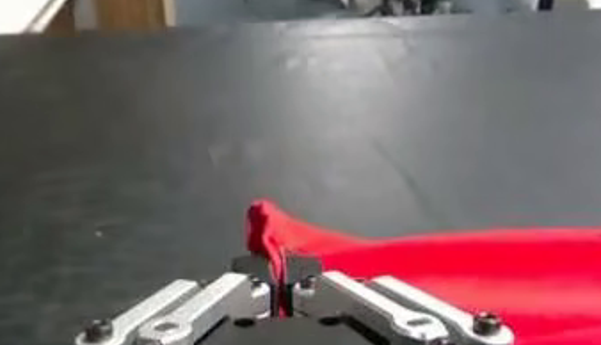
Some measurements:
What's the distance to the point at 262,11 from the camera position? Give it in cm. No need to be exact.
It's roughly 302 cm from the lens.

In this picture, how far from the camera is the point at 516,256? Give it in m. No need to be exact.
0.25 m from the camera.

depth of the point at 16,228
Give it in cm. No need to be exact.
27 cm or so.

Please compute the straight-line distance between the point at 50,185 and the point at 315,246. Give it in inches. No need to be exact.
My estimate is 6 in.

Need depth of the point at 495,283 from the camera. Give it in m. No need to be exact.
Maybe 0.27 m.

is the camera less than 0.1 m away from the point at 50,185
Nope

